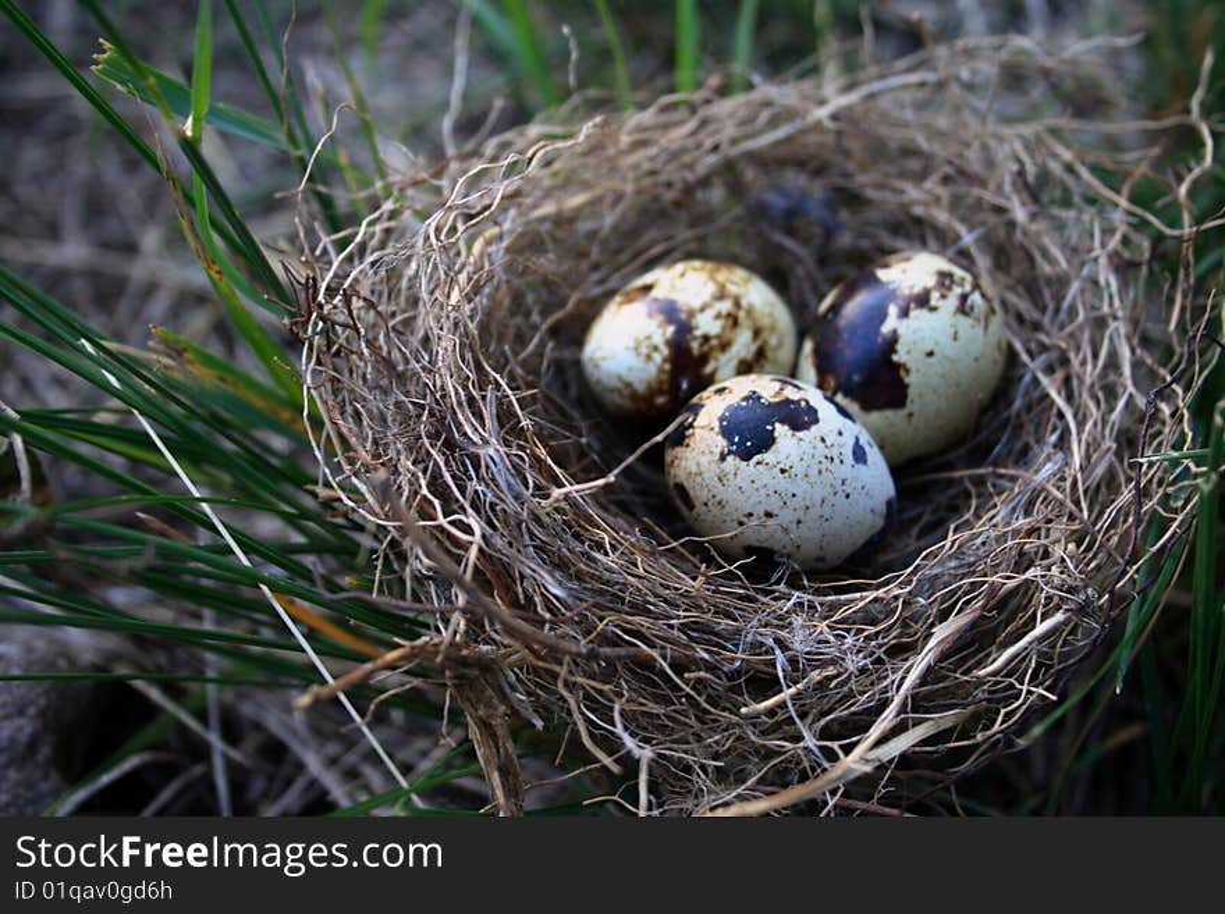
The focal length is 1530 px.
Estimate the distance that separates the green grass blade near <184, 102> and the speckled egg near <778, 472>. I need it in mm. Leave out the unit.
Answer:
101
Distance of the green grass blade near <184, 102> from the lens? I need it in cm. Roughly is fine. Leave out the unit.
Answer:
22
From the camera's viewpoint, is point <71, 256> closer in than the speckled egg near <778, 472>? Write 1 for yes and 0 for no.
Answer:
0
